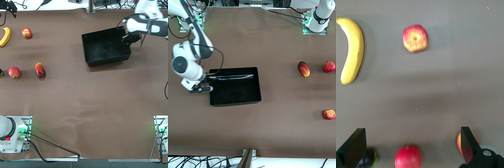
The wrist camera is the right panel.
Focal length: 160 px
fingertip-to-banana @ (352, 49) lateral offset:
Left by 18.5 centimeters.
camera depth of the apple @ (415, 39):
40.4 centimeters.
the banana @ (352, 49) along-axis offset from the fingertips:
28.0 centimeters.
